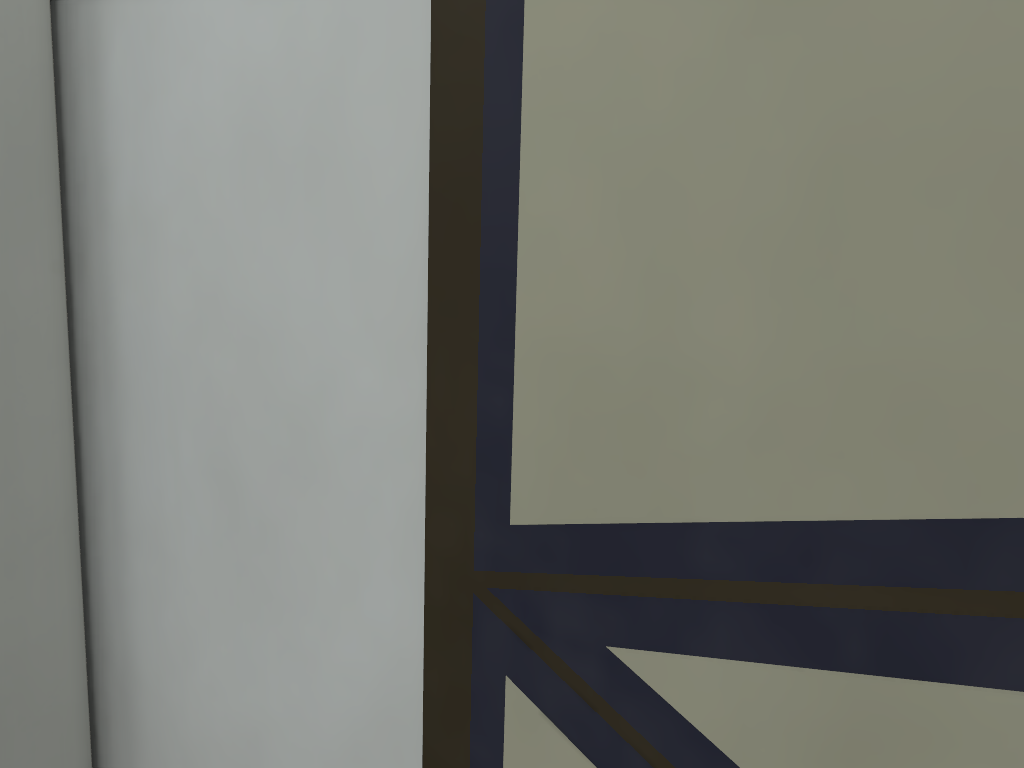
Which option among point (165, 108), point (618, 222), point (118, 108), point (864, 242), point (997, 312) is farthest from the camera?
point (118, 108)

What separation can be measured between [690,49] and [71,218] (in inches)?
21.64

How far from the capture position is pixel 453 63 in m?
0.349

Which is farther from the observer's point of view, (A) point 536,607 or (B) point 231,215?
(B) point 231,215

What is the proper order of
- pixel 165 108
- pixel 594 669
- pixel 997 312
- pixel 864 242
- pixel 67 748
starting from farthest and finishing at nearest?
1. pixel 67 748
2. pixel 165 108
3. pixel 594 669
4. pixel 864 242
5. pixel 997 312

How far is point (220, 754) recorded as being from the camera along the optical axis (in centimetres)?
55.2

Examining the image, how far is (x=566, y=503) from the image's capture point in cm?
33.1

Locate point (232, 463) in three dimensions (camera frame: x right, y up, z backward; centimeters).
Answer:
(-18.3, -5.2, -50.5)

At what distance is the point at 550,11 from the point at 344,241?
162 millimetres

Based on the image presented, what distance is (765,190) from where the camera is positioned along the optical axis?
10.39 inches

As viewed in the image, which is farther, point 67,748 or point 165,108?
point 67,748

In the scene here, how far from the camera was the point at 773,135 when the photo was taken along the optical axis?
26.0cm

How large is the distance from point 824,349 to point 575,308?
101mm

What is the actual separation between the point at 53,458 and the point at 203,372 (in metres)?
0.233

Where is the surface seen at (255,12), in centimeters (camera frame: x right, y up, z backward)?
(-14.7, 21.3, -44.3)

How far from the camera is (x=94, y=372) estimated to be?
628 millimetres

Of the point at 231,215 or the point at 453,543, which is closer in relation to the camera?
the point at 453,543

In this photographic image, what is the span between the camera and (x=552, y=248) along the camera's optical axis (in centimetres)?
32.3

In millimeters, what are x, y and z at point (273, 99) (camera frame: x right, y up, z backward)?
(-136, 162, -440)

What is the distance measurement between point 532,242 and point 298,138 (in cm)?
17.8

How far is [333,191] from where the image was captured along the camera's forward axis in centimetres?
41.3

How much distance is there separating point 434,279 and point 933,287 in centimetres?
21.4

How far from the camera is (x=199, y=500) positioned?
53.7 cm
